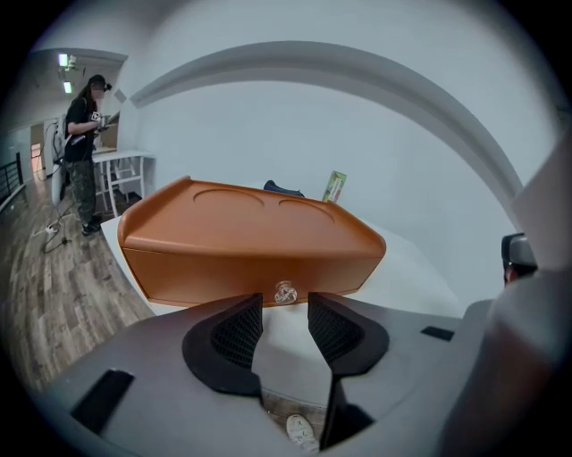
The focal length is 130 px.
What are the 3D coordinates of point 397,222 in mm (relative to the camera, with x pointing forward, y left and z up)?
(628, -614, 30)

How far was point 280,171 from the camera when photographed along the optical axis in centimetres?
72.3

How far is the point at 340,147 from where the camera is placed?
23.05 inches

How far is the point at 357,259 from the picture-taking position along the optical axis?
12.6 cm

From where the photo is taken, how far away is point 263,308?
0.126m

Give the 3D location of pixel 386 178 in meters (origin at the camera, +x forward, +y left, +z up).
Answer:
(0.569, -0.503, 0.255)

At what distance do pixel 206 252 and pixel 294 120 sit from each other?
2.568 ft

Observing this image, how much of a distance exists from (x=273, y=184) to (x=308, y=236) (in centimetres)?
44.2

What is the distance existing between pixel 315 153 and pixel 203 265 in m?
0.716

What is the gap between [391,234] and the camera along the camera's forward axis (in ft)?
1.706

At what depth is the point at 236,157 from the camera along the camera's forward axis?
2.502ft

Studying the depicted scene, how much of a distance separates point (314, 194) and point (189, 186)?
0.643 m

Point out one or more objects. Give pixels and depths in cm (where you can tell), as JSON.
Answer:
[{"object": "person", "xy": [83, 153]}, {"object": "small clear knob", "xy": [284, 292]}, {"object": "box", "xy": [251, 236], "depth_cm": 10.3}]

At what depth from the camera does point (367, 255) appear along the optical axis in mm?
131

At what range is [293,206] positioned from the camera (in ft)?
0.534

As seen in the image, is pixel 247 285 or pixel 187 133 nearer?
pixel 247 285

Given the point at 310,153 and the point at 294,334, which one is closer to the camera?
the point at 294,334

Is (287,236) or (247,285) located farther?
(287,236)
